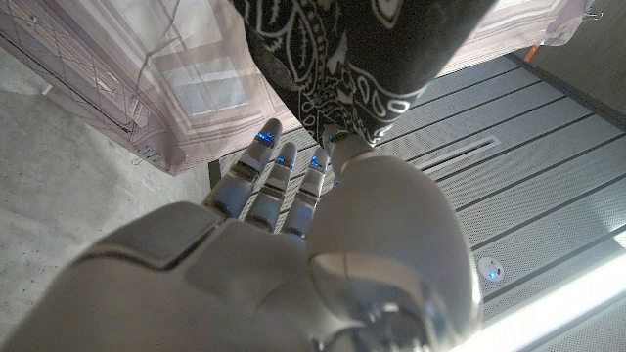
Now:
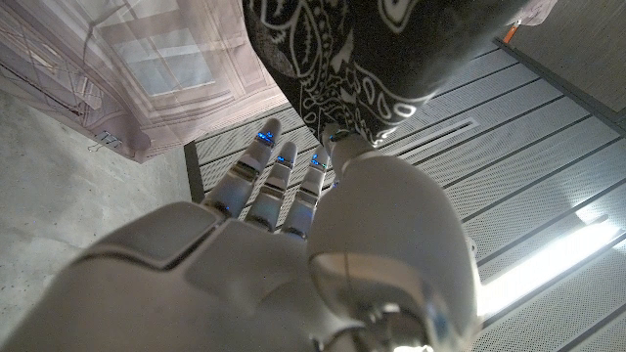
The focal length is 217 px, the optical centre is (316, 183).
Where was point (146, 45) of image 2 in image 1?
[191, 71]
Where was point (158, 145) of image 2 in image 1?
[192, 159]
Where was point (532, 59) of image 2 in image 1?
[556, 77]
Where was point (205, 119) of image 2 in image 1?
[236, 137]
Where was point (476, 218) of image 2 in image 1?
[502, 239]
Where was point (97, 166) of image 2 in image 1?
[135, 178]
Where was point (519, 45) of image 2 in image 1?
[542, 64]
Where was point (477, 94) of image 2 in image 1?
[498, 112]
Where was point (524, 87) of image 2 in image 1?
[550, 105]
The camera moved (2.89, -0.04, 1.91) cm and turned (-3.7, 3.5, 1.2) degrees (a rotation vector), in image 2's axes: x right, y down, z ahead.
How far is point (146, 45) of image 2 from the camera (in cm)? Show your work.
Same point in image 1: (191, 71)
Lens distortion: small, but non-square pixels can throw off triangulation
Estimated depth: about 46.5 cm
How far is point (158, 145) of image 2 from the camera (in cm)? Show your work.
Same point in image 1: (192, 159)
Lens distortion: small
With the camera's turn undone = (192, 159) rotated by (3.7, -3.5, -1.2) degrees = (172, 146)
Shift in x = 172 - 158 = 14 px
Pixels from centre = 172 - 316 = -144 px
Depth = (focal length * move right - pixels from centre * move ahead) / shift = (217 * 2.89 - (-144) * 1.91) / 14 = (627.13 - (-275.04)) / 14 = 902.17 / 14 = 64.4 cm
